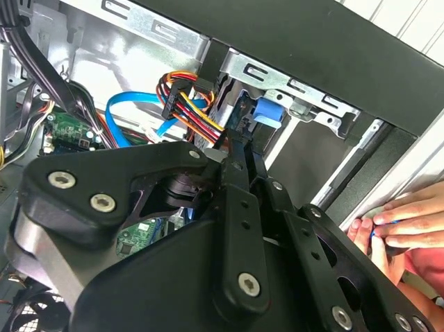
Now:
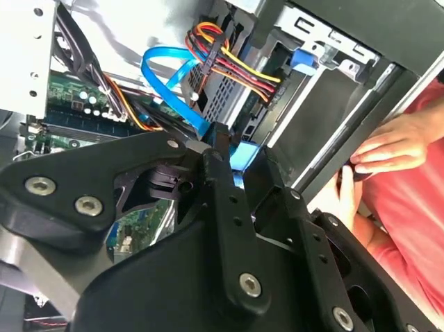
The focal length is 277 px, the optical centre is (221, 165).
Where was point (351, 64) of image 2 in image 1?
[330, 118]
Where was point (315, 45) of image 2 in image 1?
[279, 94]
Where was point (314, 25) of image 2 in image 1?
[267, 73]
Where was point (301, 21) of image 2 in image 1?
[251, 68]
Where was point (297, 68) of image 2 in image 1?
[259, 119]
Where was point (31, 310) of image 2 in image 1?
out of view
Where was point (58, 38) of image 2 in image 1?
[44, 80]
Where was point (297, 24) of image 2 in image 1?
[246, 71]
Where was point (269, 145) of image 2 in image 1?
hidden
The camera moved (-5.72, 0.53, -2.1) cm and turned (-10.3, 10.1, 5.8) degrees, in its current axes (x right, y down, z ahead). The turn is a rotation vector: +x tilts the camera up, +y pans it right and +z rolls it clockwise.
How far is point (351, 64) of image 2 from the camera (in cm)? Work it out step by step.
In image 1: (330, 118)
Lens distortion: small
Without the rotation = (330, 118) rotated by (10.3, -10.1, -5.8) degrees = (273, 60)
Parallax in x = 273 - 351 = -78 px
Pixels from centre = 273 - 221 = 52 px
Depth = (focal length * move right - pixels from centre * move ahead) / parallax = (277 * (-5.72) - 52 * (-2.1)) / (-78) = (-1584.44 - (-109.2)) / (-78) = -1475.24 / (-78) = 18.9 cm
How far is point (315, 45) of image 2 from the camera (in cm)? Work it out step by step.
In image 1: (279, 94)
Lens distortion: small
Without the rotation = (279, 94) rotated by (10.3, -10.1, -5.8) degrees = (221, 36)
Parallax in x = 221 - 315 = -94 px
Pixels from centre = 221 - 221 = 0 px
Depth = (focal length * move right - pixels from centre * move ahead) / parallax = (277 * (-5.72) - 0 * (-2.1)) / (-94) = (-1584.44 - 0) / (-94) = -1584.44 / (-94) = 16.9 cm
